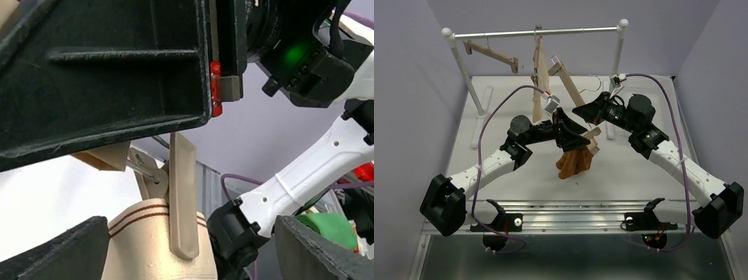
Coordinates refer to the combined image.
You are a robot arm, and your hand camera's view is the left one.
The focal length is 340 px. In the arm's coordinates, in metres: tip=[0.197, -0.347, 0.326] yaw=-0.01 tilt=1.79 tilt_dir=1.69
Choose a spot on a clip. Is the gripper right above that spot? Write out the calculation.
Clip: pixel (183, 198)
Spot straight below the gripper: (190, 221)
Gap right in the picture ≈ -0.008 m
Gap up in the picture ≈ 0.004 m
Picture right, in the arm's axes = (cos(yaw), sin(yaw)) = (cos(-0.01), sin(-0.01)) = (1.000, -0.010)
Picture up, in the arm's axes = (-sin(yaw), cos(yaw)) = (0.010, 1.000)
Move = gap right * picture right + gap up * picture up = -0.008 * (1.000, -0.010) + 0.004 * (0.010, 1.000) = (-0.008, 0.004) m
Goal = tip + move = (0.197, -0.347) + (-0.008, 0.004) = (0.189, -0.343) m
Length of the move = sqrt((-0.008)^2 + 0.004^2) = 0.009 m
Lined up (within 0.02 m)? 0.009 < 0.02, so yes
